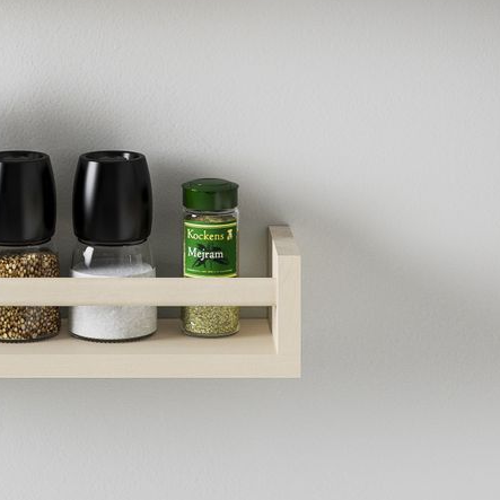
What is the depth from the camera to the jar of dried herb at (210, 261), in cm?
145.9
